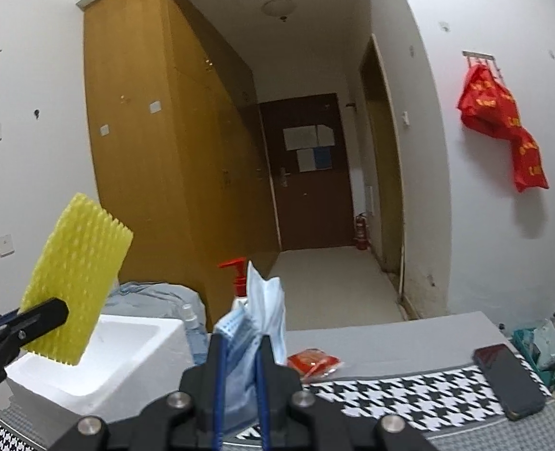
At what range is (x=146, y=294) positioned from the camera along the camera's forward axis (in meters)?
1.448

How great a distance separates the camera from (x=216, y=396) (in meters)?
0.071

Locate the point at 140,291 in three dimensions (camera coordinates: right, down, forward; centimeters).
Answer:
(-76.9, 36.0, 149.8)

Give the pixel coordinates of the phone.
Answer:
[509,382]

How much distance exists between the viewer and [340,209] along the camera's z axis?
3885 millimetres

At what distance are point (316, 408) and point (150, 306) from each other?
145.7 cm

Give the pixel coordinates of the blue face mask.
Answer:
(256, 320)

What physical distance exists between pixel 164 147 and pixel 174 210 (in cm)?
34.3

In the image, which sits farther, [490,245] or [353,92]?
[353,92]

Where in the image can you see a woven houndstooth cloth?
(406, 396)

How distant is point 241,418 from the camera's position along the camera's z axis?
0.096 m

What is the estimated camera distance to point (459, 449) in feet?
0.713

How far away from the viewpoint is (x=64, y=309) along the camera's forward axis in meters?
0.144

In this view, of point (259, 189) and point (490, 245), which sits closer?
point (490, 245)

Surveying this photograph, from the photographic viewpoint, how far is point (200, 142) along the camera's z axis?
67.48 inches

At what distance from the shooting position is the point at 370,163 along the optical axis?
3022 mm

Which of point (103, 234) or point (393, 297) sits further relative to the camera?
point (393, 297)

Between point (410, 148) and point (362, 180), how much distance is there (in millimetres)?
2072

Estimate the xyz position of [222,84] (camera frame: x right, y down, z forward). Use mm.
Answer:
(-433, -1234, 2294)

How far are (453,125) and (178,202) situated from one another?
4.602 feet

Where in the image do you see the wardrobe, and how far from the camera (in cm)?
[162, 157], 142.9 cm
